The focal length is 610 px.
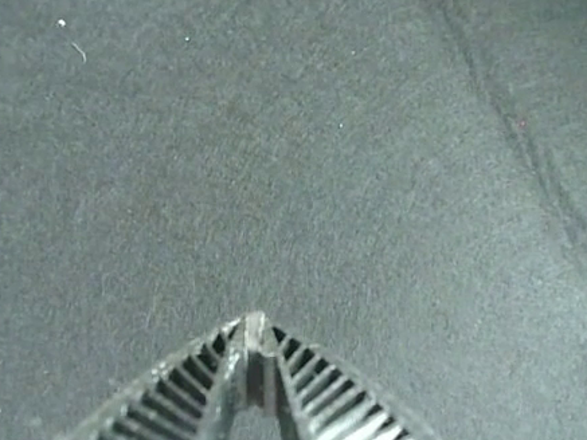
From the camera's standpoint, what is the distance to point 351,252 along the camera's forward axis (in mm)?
242

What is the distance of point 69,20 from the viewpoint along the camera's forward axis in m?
0.265

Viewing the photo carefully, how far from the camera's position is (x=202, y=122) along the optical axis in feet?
0.834

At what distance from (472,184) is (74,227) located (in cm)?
16.1

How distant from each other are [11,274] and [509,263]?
19.2 centimetres

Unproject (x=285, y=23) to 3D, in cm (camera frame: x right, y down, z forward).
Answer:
(-0.3, -8.7, 27.4)

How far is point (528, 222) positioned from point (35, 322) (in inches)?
7.74

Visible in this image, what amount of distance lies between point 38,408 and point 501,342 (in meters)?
0.171

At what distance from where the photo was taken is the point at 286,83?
0.867ft

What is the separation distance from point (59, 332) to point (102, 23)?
5.17 inches

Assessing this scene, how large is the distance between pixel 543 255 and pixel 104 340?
6.90 inches

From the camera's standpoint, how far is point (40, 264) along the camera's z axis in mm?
229

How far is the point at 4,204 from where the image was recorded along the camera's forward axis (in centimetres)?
23.5

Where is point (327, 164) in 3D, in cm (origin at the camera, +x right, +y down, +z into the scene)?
(1.4, -2.3, 25.3)

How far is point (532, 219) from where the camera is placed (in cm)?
25.5

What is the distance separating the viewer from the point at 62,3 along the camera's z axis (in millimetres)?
267

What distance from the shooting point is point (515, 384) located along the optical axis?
231 millimetres

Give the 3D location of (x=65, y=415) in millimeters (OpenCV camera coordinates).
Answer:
(-78, 67, 212)
